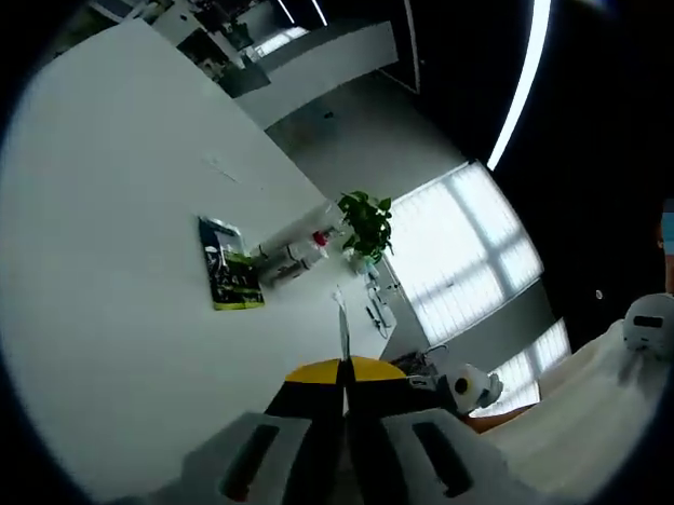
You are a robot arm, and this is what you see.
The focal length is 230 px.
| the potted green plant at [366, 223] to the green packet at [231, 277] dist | 2.8 ft |
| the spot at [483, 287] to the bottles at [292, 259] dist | 8.4 ft |
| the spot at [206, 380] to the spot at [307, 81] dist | 9.9 ft |
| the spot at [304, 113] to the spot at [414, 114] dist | 5.6 ft |
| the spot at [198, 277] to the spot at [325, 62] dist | 9.5 ft |
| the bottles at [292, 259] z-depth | 1.2 ft |
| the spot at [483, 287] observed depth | 7.2 ft |
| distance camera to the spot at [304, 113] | 10.3 ft |
